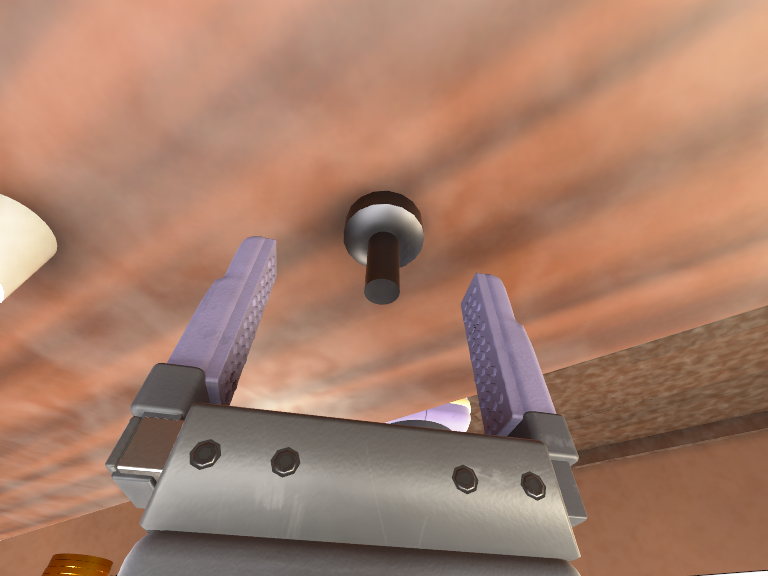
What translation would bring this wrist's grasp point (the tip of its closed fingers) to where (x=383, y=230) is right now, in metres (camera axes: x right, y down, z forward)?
(0.003, -0.016, 0.007)

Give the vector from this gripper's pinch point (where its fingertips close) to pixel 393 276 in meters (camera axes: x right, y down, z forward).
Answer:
(0.006, 0.001, -0.010)

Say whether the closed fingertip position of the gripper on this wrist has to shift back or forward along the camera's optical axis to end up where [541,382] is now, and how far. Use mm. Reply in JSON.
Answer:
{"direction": "back", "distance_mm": 33}

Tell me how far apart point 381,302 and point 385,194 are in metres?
0.043

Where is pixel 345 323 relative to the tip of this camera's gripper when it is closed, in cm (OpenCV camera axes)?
(-1.7, 2.4, 6.2)

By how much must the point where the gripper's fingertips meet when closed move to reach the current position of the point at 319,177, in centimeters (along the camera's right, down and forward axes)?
(-2.1, -3.6, 0.6)

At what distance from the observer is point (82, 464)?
0.331 metres

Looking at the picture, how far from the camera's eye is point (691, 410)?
1.808 meters

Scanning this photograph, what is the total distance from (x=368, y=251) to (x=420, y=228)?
22mm

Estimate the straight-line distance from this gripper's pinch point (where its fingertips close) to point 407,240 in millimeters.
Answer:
20

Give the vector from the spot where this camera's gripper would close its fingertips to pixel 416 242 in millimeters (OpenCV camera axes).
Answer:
(16, -13, 11)

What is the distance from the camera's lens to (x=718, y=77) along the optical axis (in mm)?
112

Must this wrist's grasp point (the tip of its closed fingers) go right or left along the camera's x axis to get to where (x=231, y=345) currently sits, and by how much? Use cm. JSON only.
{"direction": "left", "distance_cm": 3.4}

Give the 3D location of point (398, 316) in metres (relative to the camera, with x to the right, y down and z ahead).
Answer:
(0.008, 0.015, 0.188)

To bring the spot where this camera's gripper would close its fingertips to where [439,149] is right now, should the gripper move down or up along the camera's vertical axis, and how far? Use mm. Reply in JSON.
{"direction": "up", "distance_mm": 44}

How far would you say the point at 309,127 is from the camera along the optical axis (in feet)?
0.408

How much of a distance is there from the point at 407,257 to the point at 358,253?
2.0 centimetres

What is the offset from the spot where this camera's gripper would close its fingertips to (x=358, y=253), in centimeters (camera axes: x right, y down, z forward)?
(-0.7, -0.9, 1.4)

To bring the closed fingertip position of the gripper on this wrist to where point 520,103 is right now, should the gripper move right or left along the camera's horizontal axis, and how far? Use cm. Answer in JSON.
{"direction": "right", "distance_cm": 4.8}

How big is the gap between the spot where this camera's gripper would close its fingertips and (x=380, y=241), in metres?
0.012
